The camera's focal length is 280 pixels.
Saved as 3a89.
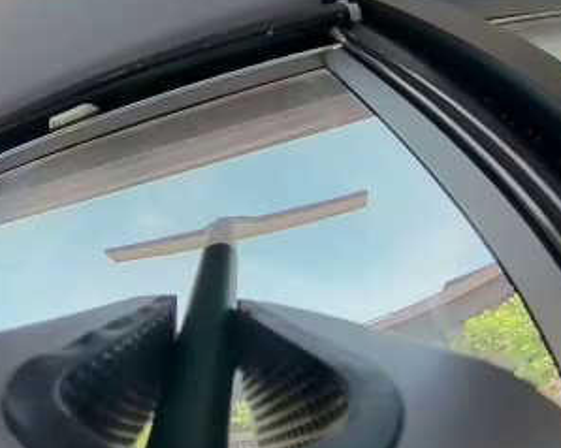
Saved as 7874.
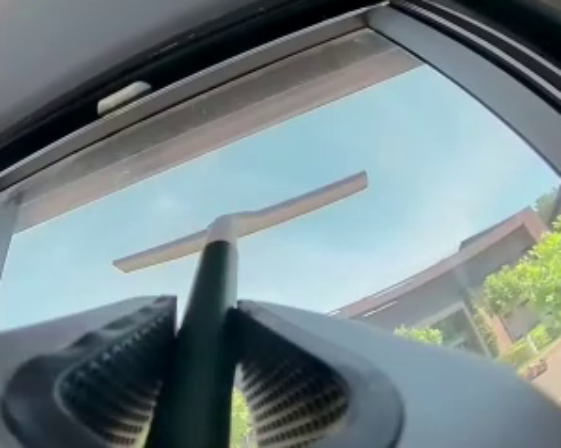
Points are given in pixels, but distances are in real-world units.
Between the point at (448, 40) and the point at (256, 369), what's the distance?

35.2 cm

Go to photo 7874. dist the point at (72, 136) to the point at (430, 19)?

46.9 cm

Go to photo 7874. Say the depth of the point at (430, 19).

27.4 cm

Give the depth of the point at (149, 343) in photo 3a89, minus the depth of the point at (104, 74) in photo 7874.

-19.5 cm

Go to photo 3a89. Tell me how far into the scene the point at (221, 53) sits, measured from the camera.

29.9 cm

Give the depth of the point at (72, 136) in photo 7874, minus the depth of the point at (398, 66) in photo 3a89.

4.1 cm

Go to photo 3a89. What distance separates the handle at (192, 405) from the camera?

9.0 cm

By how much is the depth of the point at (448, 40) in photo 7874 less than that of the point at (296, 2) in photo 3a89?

11.7 cm

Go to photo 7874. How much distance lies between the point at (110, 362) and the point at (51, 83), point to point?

49.2 cm

